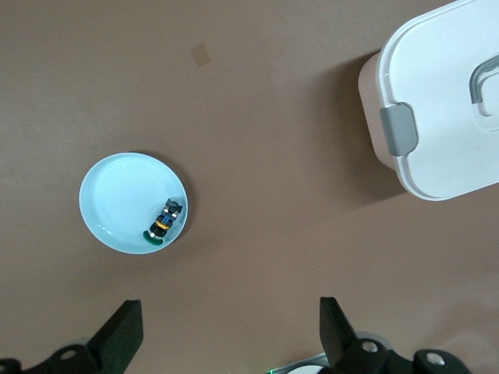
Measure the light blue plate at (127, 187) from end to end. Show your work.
Physical span: about 18.5 cm
Endpoints: (79, 203), (187, 203)
Apparent span = 187 - 79 = 108 px
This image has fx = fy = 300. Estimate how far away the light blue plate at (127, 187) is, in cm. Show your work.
Distance from the camera = focal length * physical span / apparent span = 300 * 18.5 / 108 = 51.4 cm
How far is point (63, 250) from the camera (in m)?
0.556
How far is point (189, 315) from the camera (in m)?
0.608
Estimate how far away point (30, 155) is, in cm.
50.7
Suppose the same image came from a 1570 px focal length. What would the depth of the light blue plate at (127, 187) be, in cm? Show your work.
Distance from the camera = focal length * physical span / apparent span = 1570 * 18.5 / 108 = 268.9 cm
